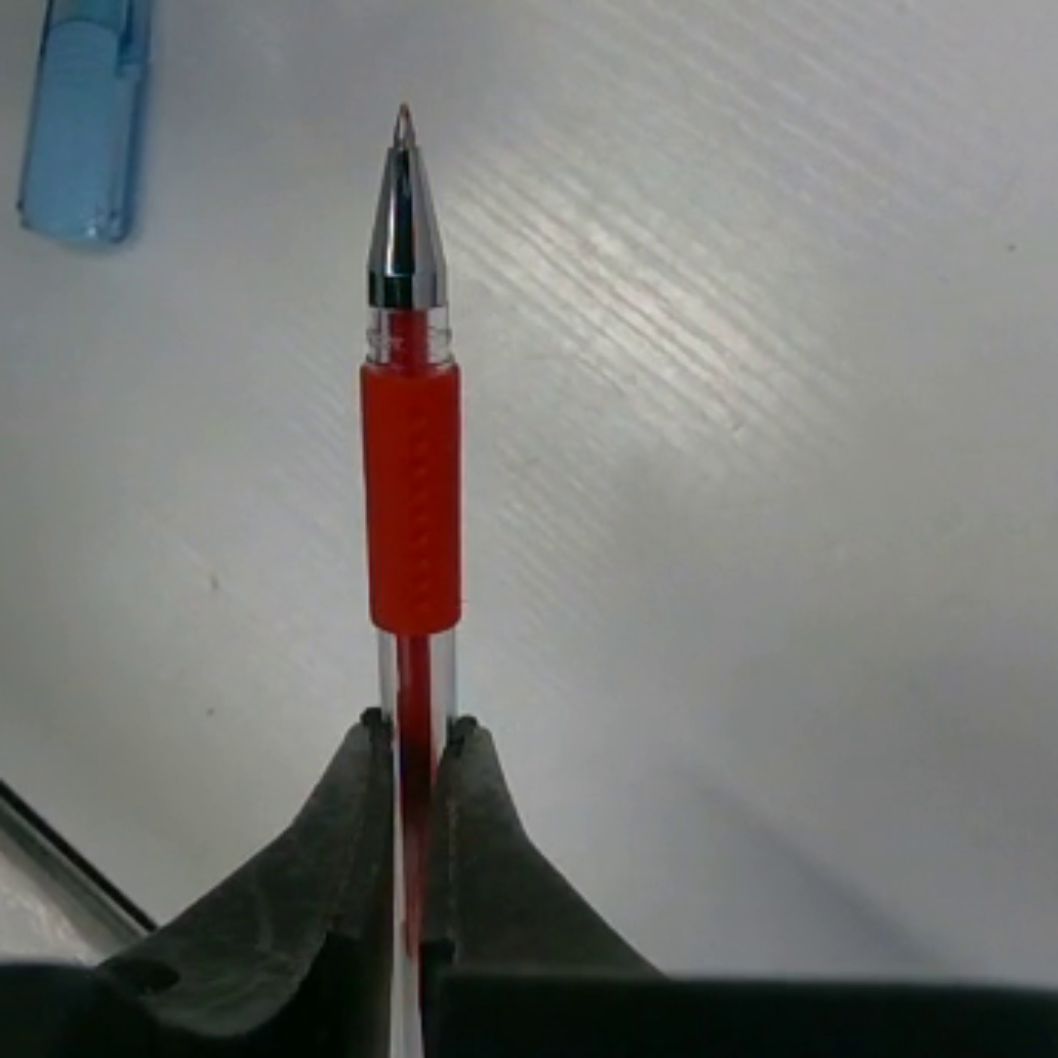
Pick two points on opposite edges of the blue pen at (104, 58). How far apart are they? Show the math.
True size ≈ 2.5 cm
Endpoints: (40, 51), (147, 64)
Size in the image = √((147 - 40)² + (64 - 51)²) = 108 px
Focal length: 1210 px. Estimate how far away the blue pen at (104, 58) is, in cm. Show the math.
Distance = focal length × true size / size in the image = 1210 × 2.5 / 108 = 28.0 cm
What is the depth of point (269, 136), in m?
0.275
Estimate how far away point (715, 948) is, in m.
0.259
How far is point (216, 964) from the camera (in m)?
0.077
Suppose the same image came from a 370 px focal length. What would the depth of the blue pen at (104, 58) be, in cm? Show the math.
Distance = focal length × true size / size in the image = 370 × 2.5 / 108 = 8.6 cm
